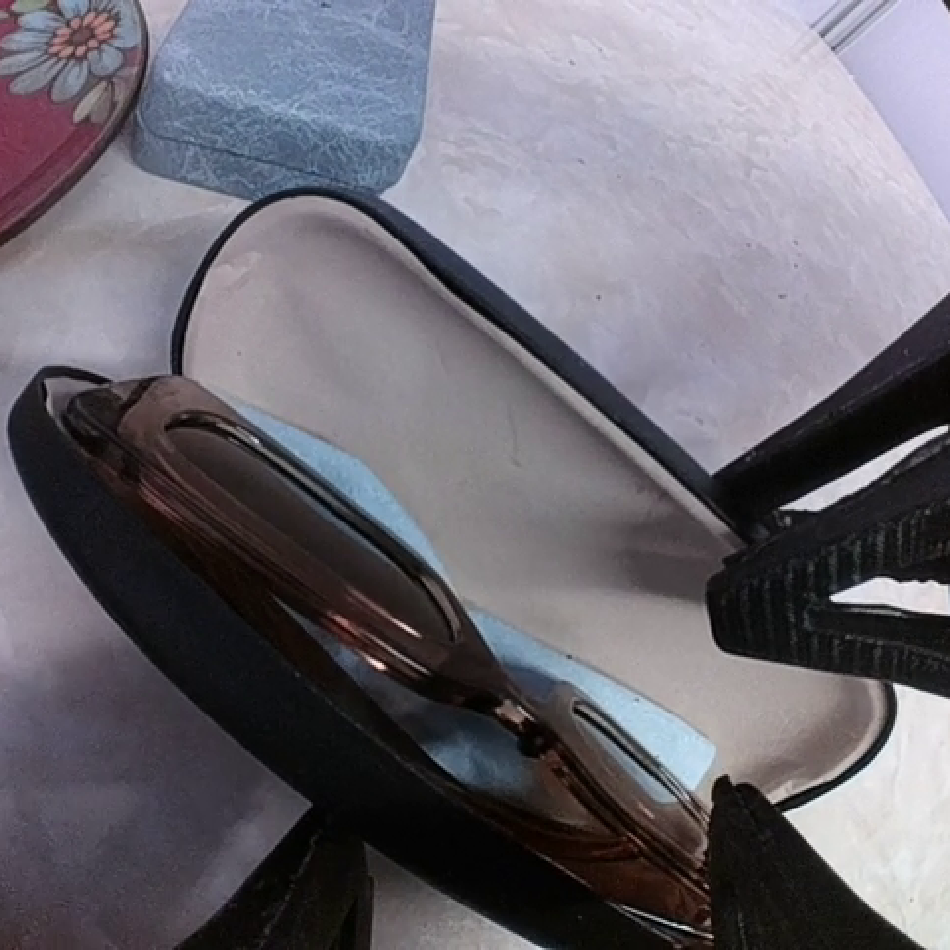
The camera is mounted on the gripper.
(1) What's the approach distance from the fingertips to the case seen at [276, 94]? Give it in mm. Return JSON.
Solution: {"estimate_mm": 90}
(2) how far to the red plate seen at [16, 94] from the fingertips
Give it in mm. Return JSON.
Solution: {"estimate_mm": 196}
(3) Before grasping the case seen at [276, 94], what lateral and vertical alignment move is needed? Give it in mm. Return JSON. Positive means left and down.
Solution: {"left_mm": 56, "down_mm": -105}
